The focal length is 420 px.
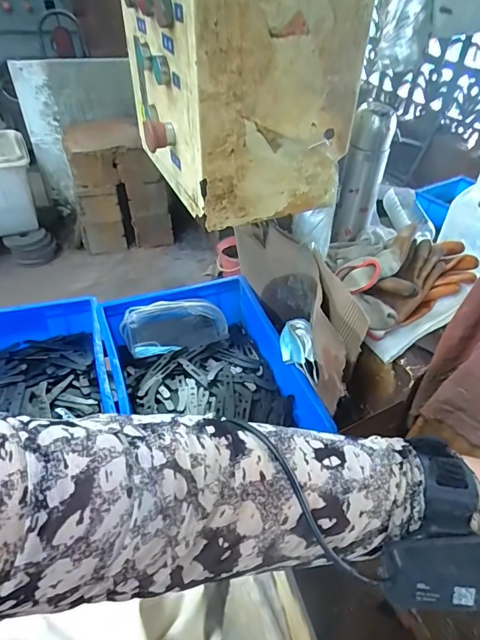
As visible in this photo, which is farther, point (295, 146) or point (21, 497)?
point (295, 146)

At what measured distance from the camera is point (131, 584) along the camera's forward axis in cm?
20.5

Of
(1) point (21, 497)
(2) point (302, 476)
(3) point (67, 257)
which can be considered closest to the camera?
(1) point (21, 497)

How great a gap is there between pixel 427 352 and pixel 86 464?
1.595ft

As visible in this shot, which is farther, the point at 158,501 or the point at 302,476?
the point at 302,476

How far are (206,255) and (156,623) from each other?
6.153ft

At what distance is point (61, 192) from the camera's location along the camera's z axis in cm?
238.5

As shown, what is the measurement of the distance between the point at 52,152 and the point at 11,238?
0.522 metres

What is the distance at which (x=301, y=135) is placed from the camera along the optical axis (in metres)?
0.493

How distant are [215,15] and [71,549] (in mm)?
434

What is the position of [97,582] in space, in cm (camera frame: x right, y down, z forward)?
(-6.2, 11.6, 19.2)

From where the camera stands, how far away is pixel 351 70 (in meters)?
0.474

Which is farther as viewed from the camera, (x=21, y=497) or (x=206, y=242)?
(x=206, y=242)

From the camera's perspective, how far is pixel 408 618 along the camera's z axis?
487 millimetres

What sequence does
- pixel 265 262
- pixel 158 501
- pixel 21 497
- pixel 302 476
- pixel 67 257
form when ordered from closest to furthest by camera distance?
pixel 21 497 → pixel 158 501 → pixel 302 476 → pixel 265 262 → pixel 67 257

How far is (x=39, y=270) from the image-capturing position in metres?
2.213

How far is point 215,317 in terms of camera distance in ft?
2.851

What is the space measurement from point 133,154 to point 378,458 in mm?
2059

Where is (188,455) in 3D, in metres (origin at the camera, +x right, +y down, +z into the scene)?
(-0.026, 0.068, 0.215)

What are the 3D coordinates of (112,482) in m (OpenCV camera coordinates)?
(-0.055, 0.071, 0.190)

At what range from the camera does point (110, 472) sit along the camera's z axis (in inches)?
7.54

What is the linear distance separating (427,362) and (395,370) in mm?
43

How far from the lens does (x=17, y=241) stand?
210.2 cm
